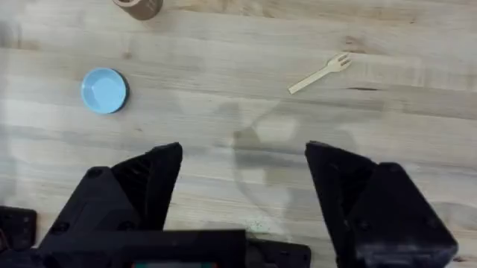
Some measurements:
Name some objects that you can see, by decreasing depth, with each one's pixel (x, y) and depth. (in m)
1. light blue bowl: [103, 91], 0.476 m
2. wooden fork: [340, 62], 0.453 m

